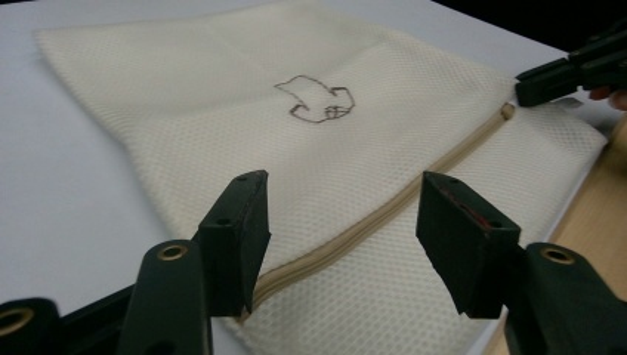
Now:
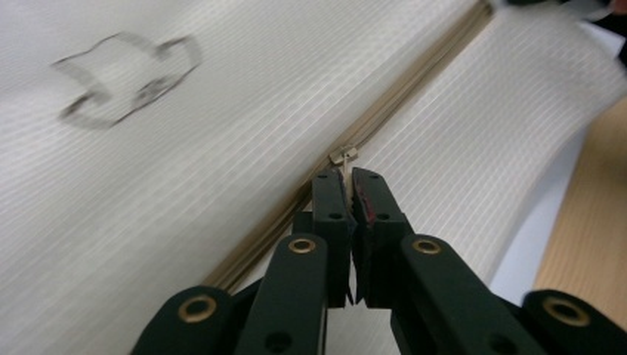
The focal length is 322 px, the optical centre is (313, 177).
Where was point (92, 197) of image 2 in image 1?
[304, 144]
